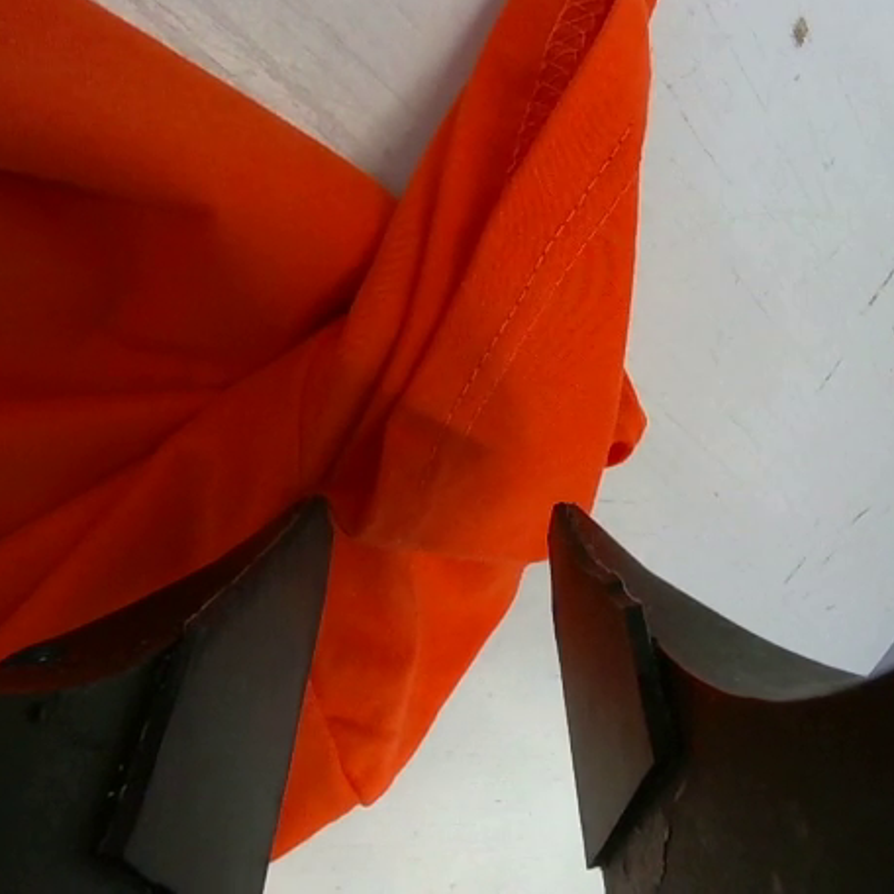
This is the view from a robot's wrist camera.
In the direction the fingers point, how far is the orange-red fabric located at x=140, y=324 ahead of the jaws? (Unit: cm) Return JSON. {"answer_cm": 1.0}
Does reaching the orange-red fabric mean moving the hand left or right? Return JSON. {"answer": "left"}
